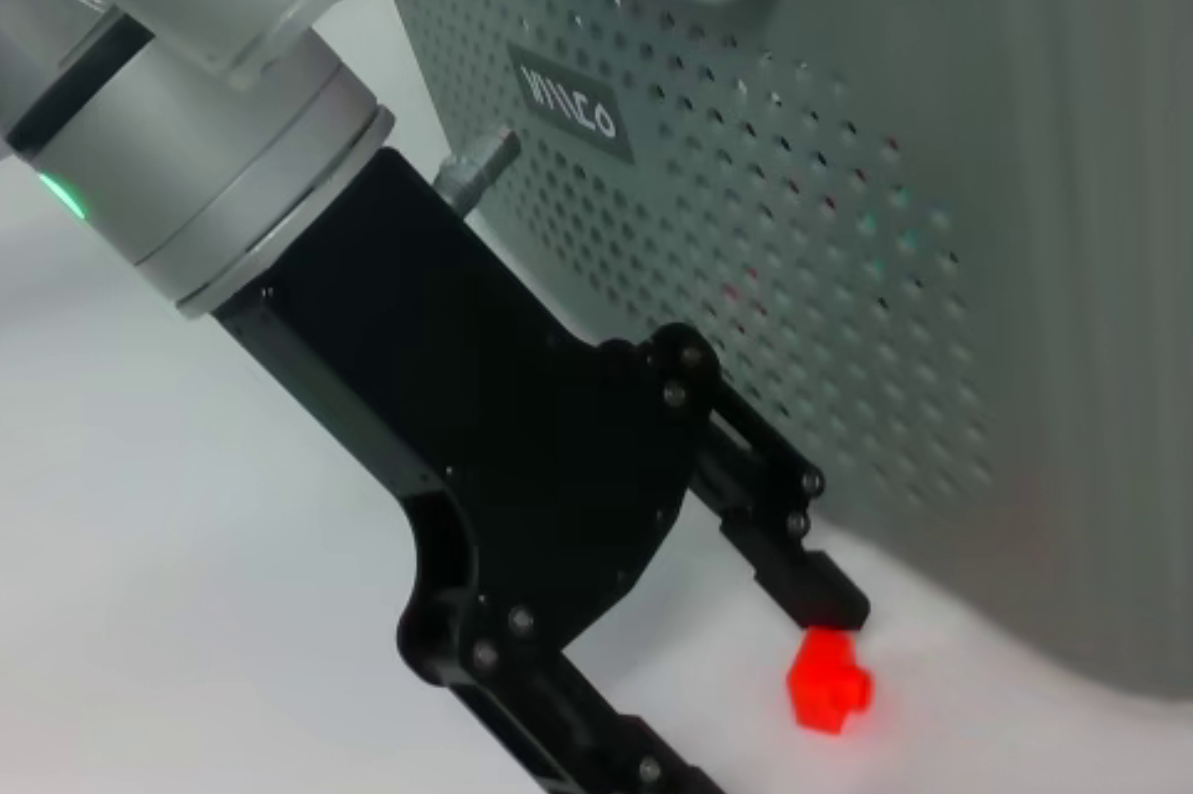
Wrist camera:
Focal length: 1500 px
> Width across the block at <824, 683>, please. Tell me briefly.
Just about 1.7 cm.
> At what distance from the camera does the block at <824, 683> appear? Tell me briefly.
About 31.9 cm from the camera.
